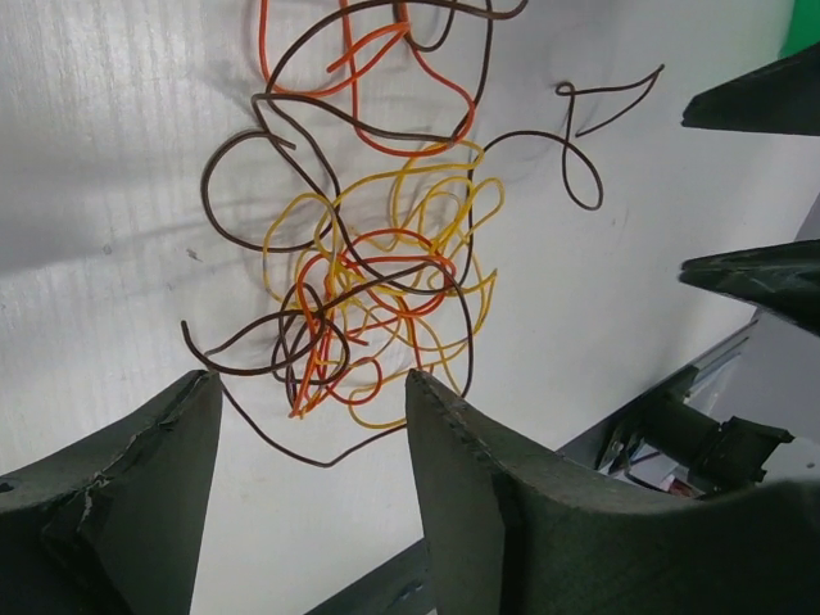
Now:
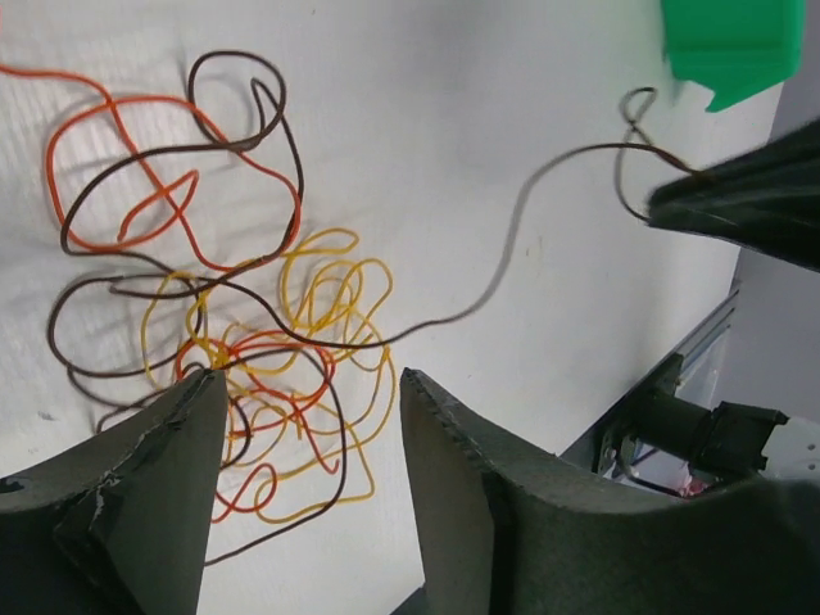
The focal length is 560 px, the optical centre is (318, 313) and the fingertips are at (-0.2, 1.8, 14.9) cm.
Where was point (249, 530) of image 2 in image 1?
[349, 432]
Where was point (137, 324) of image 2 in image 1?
[281, 209]
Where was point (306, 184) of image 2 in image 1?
[481, 98]
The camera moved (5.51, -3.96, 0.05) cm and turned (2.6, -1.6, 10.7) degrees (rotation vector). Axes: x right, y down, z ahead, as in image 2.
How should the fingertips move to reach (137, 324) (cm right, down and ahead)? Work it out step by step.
In image 1: (281, 209)
Lens distortion: small
With the camera's turn undone = (281, 209) rotated by (-2.6, 1.6, -10.7) degrees = (281, 242)
Parallax in x = 281 − 137 = 144 px
Pixels from centre = 281 − 318 = -37 px
Depth = (focal length × move right − pixels from centre × move ahead) / parallax = (560 × 5.51 − (-37) × 0.05) / 144 = (3085.6 − (-1.85)) / 144 = 3087.45 / 144 = 21.4 cm
Right of the camera = (x − centre x) × depth / focal length = (137 − 318) × 21.4 / 560 = -6.9 cm
Down from the camera = (y − centre y) × depth / focal length = (324 − 313) × 21.4 / 560 = 0.4 cm
Offset = (right, down, depth) − fingertips = (-6.9, 0.4, 21.4) − (-0.2, 1.8, 14.9) = (-6.7, -1.4, 6.5) cm
Would the fingertips close on that exact spot? no
